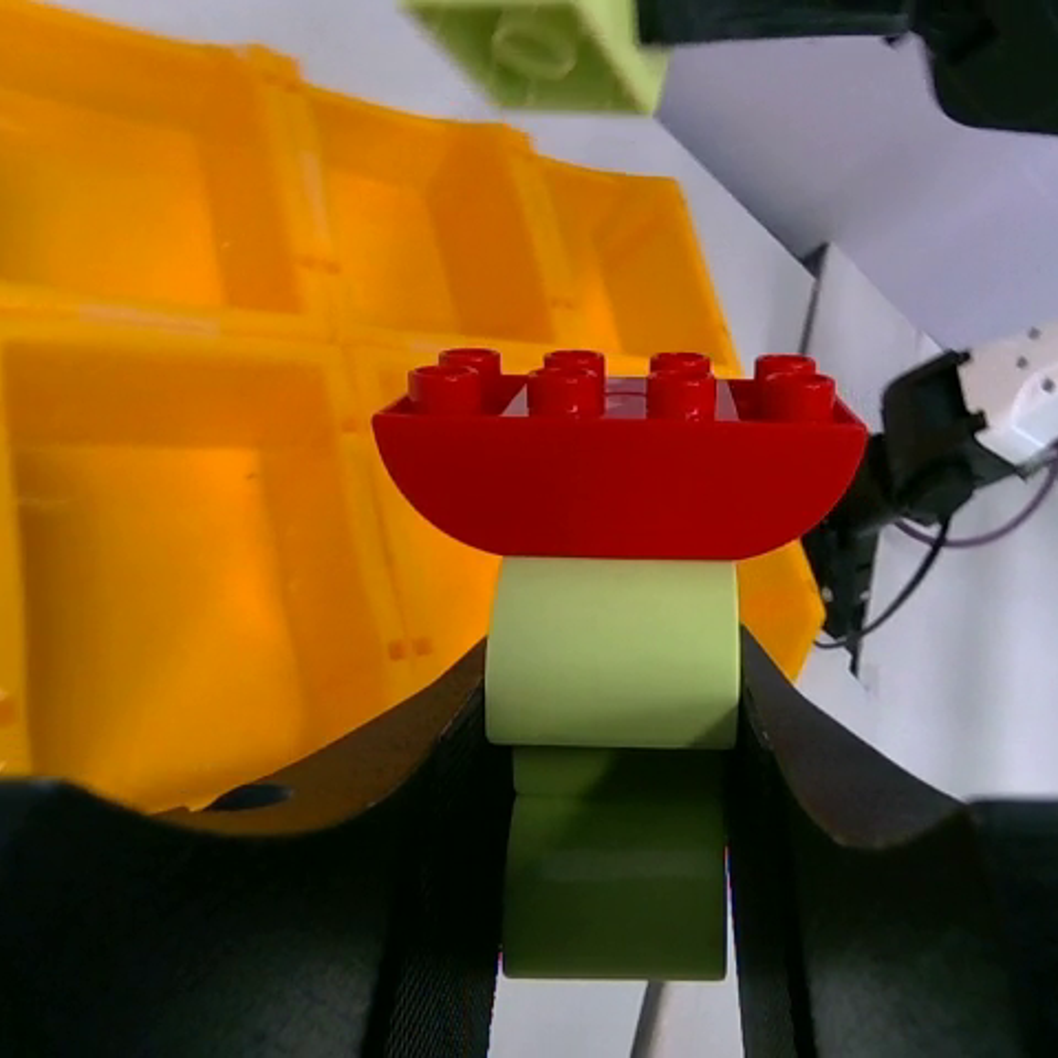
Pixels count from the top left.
Prompt: In a top-to-bottom list of what's in the photo, would the yellow-green lego at (565, 54) be placed after the red curved lego at (565, 461)?
Response: no

Prompt: If objects were handed over in order from the top of the image to the bottom, which of the red curved lego at (565, 461) or the yellow-green lego at (565, 54) would be handed over first?
Response: the yellow-green lego

